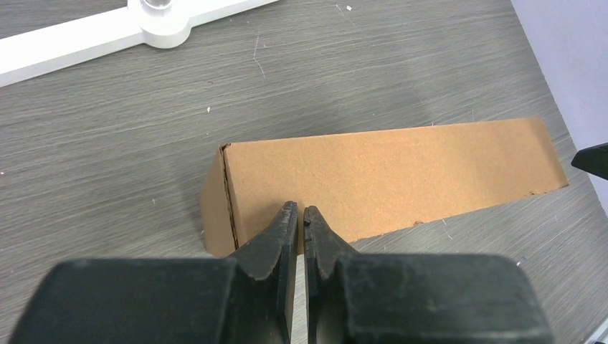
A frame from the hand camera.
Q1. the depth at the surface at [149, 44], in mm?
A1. 318 millimeters

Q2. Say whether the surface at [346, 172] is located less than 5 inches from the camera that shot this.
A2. no

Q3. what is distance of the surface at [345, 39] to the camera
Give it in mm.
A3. 432 millimeters

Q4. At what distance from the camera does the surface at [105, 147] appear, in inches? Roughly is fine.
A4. 12 inches

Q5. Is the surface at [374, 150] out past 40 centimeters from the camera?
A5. no

